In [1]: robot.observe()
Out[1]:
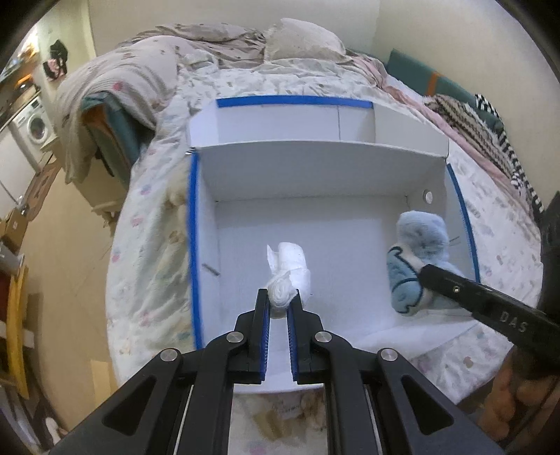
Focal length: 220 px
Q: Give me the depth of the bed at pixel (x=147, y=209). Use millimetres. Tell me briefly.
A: 321 mm or so.
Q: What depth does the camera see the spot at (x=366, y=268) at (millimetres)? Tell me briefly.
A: It's about 292 mm away.
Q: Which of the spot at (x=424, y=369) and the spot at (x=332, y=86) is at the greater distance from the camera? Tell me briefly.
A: The farther one is the spot at (x=332, y=86).
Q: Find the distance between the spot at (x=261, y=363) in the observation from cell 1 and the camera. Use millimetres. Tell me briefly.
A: I'd estimate 69 mm.
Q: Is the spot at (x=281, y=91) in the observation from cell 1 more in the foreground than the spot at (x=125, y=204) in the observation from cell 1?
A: Nope
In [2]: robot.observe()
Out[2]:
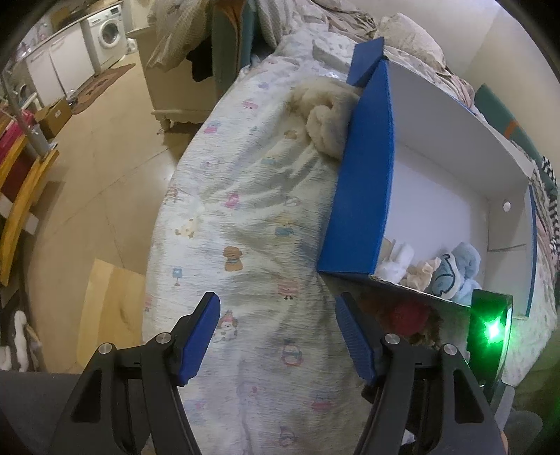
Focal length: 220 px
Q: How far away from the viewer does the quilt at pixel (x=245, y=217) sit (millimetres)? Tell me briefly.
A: That's 226 mm.
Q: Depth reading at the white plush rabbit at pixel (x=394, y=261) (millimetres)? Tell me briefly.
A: Estimated at 226 mm.
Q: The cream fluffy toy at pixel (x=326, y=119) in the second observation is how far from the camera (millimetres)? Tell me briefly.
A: It's 238 mm away.
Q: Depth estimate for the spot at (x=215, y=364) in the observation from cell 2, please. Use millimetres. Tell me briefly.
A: 164 mm.
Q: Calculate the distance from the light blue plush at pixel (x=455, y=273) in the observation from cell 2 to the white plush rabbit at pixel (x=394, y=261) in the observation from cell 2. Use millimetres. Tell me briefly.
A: roughly 92 mm
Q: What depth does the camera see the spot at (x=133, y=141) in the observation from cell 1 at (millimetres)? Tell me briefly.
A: Roughly 391 mm from the viewpoint.
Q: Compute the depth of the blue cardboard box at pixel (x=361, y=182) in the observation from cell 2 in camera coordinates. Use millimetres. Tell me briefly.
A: 171 mm from the camera.
